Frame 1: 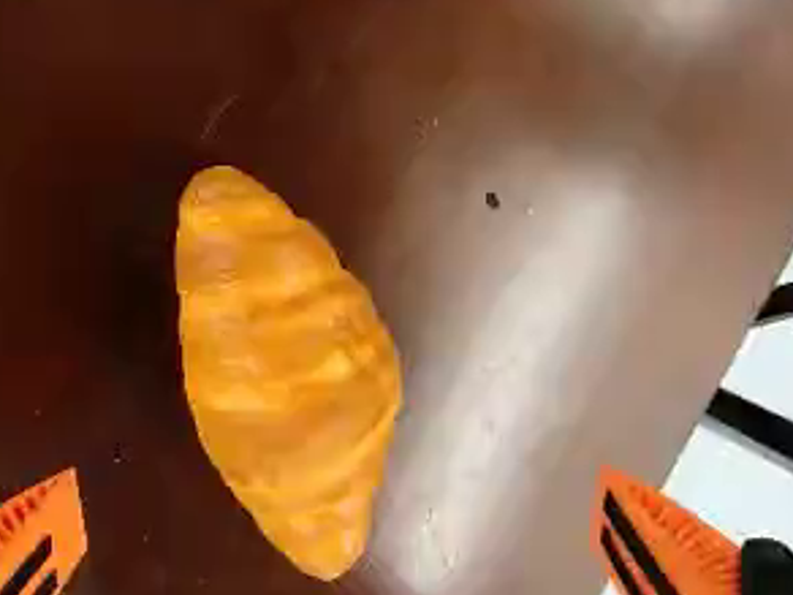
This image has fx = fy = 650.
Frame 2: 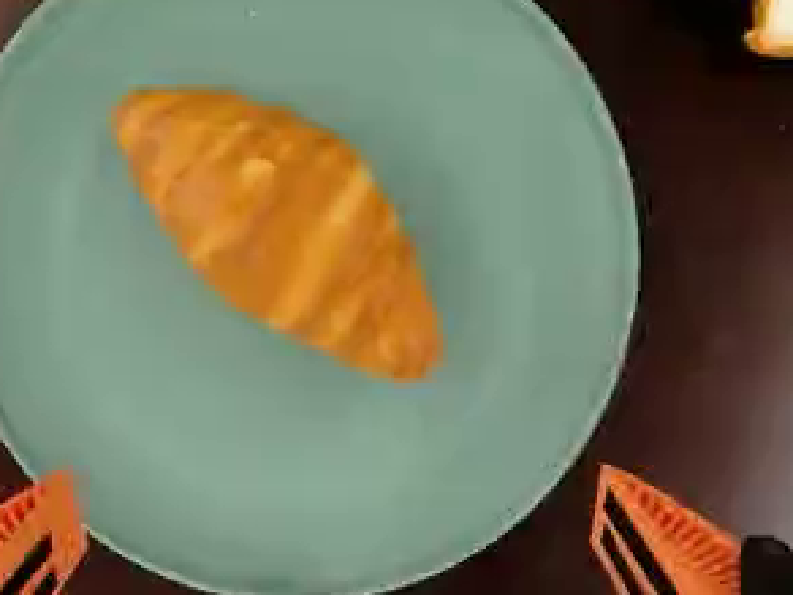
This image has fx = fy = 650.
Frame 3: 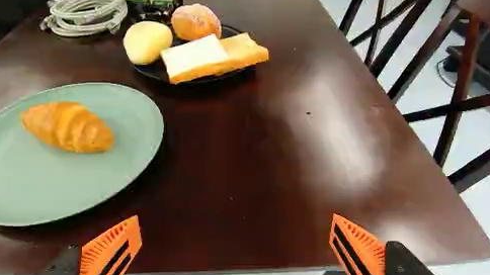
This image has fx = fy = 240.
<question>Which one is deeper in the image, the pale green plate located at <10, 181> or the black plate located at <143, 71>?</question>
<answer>black plate</answer>
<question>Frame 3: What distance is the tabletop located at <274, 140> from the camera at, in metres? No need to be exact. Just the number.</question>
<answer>0.35</answer>
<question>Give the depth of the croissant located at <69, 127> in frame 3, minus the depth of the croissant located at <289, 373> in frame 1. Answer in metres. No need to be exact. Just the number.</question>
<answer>0.12</answer>
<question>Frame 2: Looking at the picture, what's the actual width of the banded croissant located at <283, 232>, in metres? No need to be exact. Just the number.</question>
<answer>0.07</answer>
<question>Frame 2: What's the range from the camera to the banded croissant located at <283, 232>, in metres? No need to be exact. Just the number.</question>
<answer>0.21</answer>
